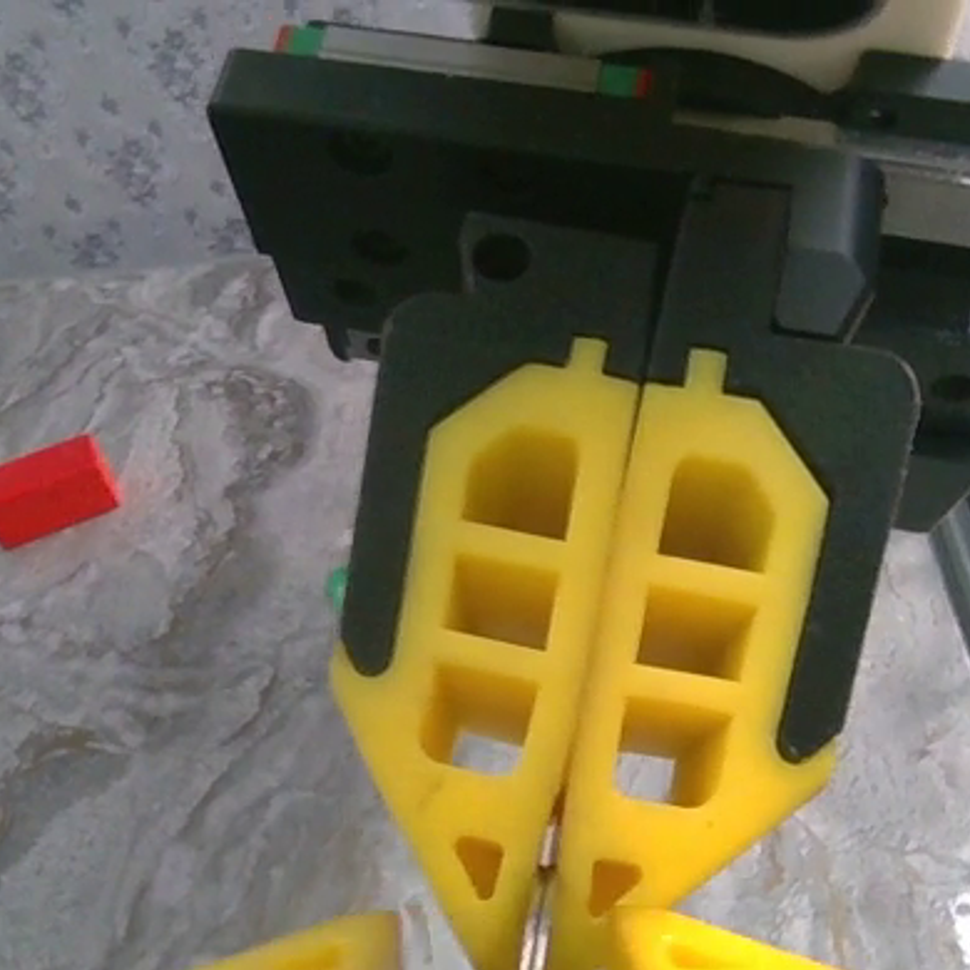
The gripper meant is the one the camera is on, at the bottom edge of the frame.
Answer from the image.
Question: how far left or right do the fingers have to go to be in line with the red block
Give it in m.
Answer: 0.212 m left.

Question: Estimate how much forward motion is left before the fingertips draw even with the red block. Give it in m.
Answer: 0.374 m.

